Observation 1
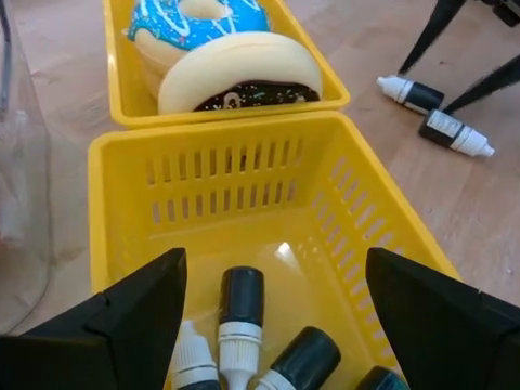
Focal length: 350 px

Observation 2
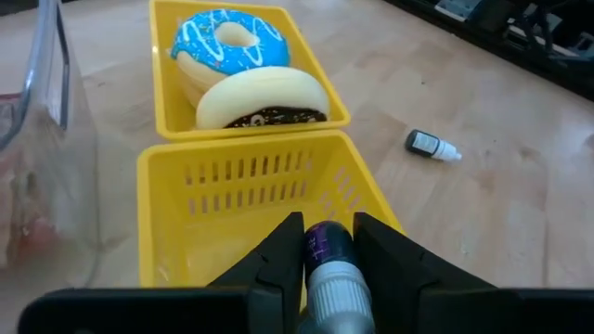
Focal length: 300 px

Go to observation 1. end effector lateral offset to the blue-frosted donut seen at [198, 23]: Left: 0.034 m.
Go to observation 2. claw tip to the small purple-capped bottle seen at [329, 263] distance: 0.029 m.
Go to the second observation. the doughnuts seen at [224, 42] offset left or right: Left: 0.063 m.
